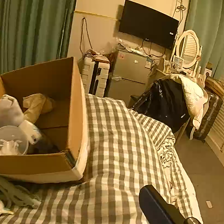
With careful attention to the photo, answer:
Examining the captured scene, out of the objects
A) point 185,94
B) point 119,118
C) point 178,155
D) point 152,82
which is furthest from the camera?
point 152,82

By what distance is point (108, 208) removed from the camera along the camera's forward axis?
0.184 m

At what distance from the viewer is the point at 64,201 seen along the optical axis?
209 mm

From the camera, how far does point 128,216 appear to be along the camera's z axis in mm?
175

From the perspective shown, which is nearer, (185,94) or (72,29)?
(185,94)

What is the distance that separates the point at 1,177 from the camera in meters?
0.212

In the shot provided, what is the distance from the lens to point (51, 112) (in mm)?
358

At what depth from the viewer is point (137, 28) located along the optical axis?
1877 millimetres

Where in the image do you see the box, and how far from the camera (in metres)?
(25, 167), 0.189 metres

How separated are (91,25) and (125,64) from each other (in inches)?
26.09

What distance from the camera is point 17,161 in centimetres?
18.0

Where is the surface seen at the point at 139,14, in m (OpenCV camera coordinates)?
(0.399, -1.173, 1.785)

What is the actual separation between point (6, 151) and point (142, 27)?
6.776 feet

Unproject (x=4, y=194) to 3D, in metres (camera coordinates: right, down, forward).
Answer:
(-0.167, 0.131, 0.207)

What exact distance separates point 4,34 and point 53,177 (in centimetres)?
220.4

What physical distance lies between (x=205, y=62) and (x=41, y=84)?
94.28 inches

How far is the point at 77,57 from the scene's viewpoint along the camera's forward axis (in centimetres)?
201.0

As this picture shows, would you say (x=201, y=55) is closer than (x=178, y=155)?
No
